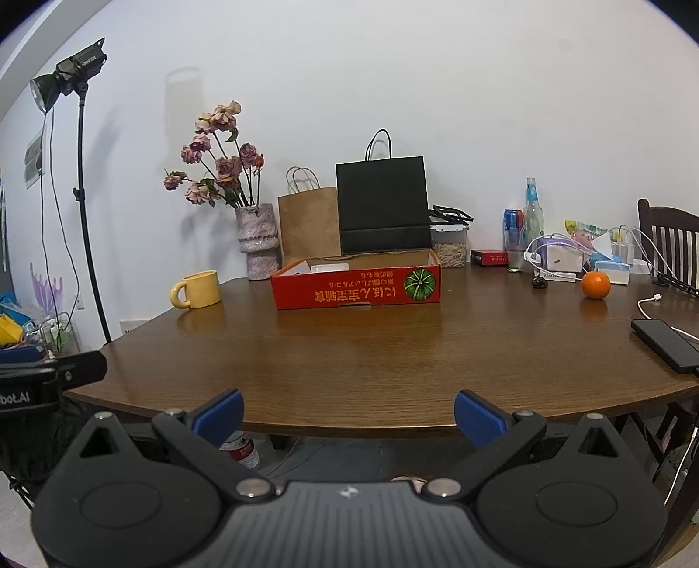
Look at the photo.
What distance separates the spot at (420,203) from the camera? About 845 millimetres from the camera.
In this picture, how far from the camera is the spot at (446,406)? Approximately 290 millimetres.
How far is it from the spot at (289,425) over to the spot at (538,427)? approx 252 millimetres
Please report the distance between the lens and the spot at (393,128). Around 885 millimetres.
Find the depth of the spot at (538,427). 74 millimetres, roughly.
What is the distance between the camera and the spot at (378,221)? The camera is 884 millimetres from the spot at (378,221).
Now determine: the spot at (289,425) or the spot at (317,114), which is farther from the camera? That would be the spot at (317,114).
